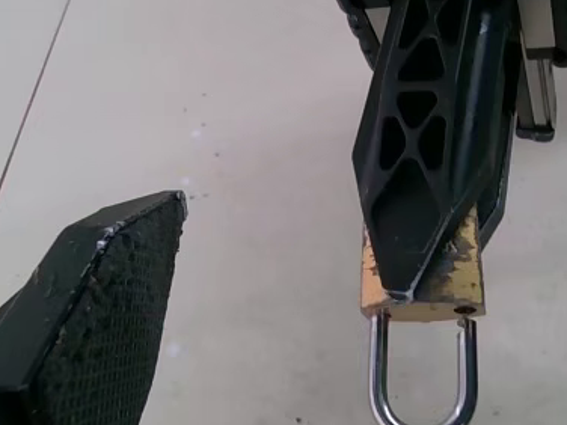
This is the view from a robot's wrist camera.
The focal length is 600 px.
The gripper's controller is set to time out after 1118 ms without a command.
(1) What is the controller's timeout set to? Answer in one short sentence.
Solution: The controller's timeout is set to 1118 ms.
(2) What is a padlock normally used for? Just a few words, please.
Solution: Securing doors, gates or lockers.
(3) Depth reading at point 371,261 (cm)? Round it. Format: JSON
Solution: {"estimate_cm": 11}
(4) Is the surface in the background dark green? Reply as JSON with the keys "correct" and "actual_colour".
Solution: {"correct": false, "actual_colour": "pale grey or off-white"}
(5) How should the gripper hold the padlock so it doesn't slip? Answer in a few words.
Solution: Grip the body firmly on opposite sides.
